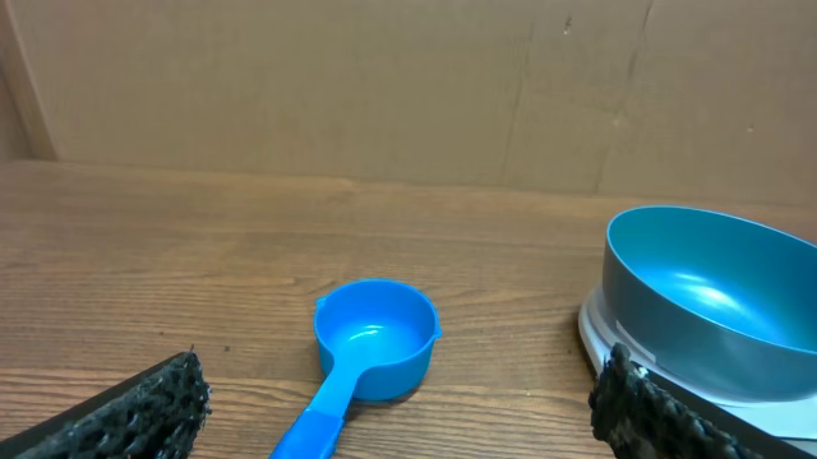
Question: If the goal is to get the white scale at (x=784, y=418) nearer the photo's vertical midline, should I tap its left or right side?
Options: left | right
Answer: right

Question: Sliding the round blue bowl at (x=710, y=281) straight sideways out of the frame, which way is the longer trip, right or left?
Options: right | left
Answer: left

